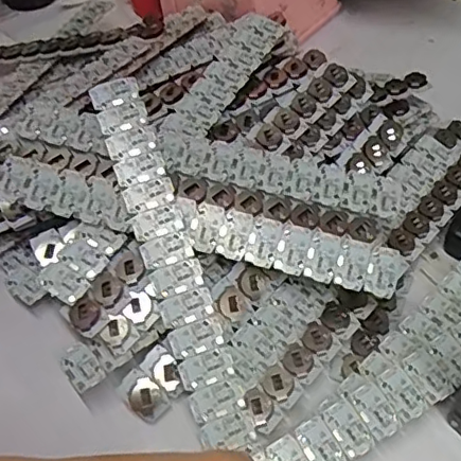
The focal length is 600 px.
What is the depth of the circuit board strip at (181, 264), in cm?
35.6
